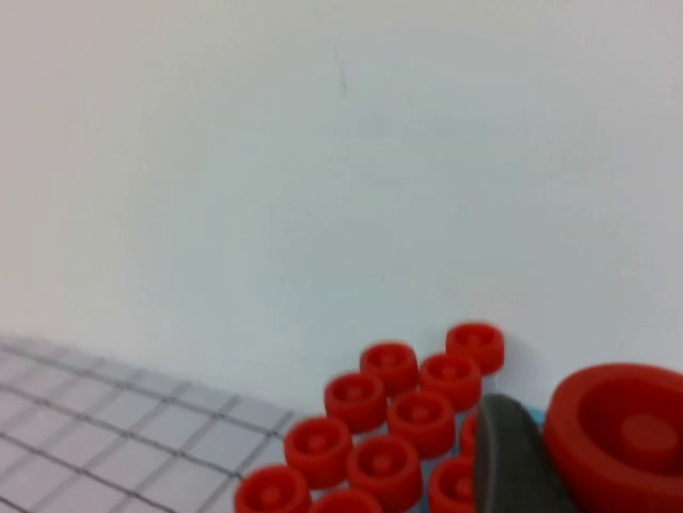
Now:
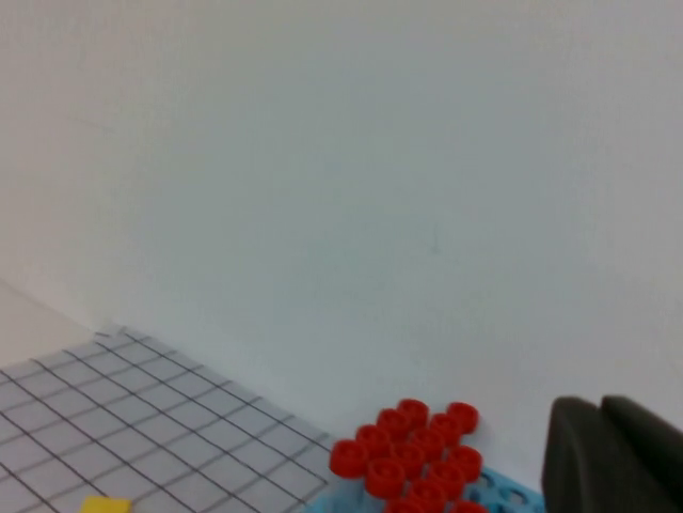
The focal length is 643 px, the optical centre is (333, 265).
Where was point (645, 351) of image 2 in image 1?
out of view
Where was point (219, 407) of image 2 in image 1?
[127, 418]
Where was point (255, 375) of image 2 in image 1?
[173, 355]
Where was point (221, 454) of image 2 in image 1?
[126, 500]
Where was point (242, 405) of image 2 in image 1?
[162, 404]
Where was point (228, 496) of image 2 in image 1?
out of view
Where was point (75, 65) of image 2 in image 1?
out of view
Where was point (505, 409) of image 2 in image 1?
[542, 317]
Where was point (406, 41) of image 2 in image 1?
out of view
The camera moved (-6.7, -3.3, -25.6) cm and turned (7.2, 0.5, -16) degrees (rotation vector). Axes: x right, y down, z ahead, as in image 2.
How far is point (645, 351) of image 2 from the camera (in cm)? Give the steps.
Same point in image 1: out of view, so can't triangulate
Depth ~ 52.1 cm
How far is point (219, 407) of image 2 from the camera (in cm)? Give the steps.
Same point in image 1: (127, 418)
Lens distortion: small
Corrected for the turn = (127, 418) rotated by (-7.2, -0.5, 16) degrees = (67, 439)
Shift in x = 67 - 219 = -152 px
Pixels from centre = 67 - 333 = -266 px
Depth = (focal length * move right - pixels from centre * move ahead) / shift = (643 * (-6.7) - (-266) * (-25.6)) / (-152) = (-4308.1 - 6809.6) / (-152) = -11117.7 / (-152) = 73.1 cm
